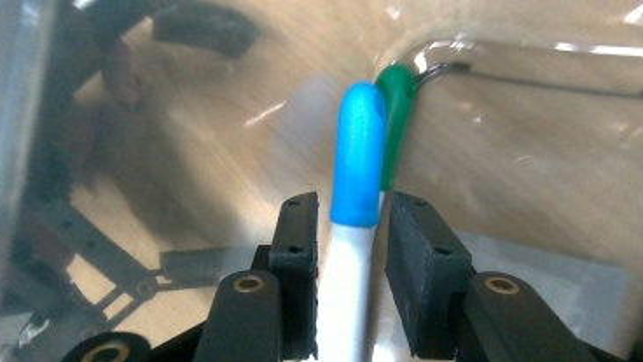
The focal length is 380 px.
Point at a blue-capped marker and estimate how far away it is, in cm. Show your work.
Pixel: (360, 125)
Edges: (353, 226), (364, 83)
Size in pixels = sqrt((364 - 353)^2 + (226 - 83)^2) = 143 px
Physical size: about 4.7 cm
Depth = focal length * physical size / size in pixels = 380 * 4.7 / 143 = 12.5 cm
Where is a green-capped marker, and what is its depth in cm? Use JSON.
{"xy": [394, 83], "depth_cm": 13.7}
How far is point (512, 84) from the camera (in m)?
0.14
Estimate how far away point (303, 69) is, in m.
0.17
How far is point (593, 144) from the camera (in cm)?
13.6
